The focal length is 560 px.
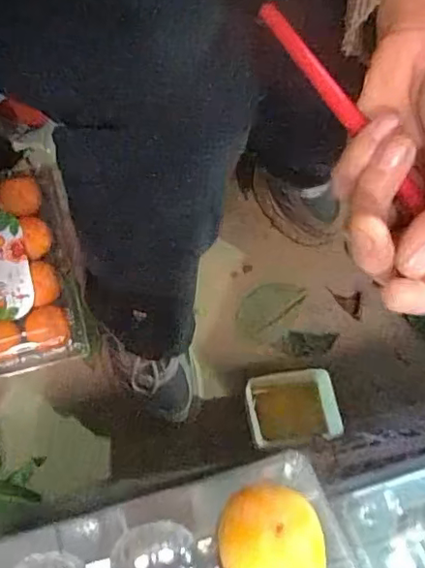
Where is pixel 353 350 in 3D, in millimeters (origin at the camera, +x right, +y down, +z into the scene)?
(166, 79, 756)

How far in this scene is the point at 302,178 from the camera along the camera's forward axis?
2.373 feet

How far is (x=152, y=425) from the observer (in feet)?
2.307

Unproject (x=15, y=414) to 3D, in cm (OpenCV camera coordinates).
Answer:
(-24.6, 15.9, 66.3)

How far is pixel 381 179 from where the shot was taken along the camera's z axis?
0.247 metres

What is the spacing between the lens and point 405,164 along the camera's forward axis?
24.8cm

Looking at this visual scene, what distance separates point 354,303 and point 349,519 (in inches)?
17.50

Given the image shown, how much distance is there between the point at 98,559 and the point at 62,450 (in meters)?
0.384

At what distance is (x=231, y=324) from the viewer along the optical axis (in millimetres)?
737

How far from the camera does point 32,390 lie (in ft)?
2.215

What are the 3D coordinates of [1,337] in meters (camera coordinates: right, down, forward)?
(-0.258, 0.065, 0.642)

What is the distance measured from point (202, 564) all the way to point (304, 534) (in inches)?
2.47

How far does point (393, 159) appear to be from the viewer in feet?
0.806

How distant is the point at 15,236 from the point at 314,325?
0.394 m

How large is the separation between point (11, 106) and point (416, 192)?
59.0 cm

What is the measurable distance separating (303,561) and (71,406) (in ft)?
1.457

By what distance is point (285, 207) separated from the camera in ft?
2.405

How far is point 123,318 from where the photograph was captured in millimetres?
534
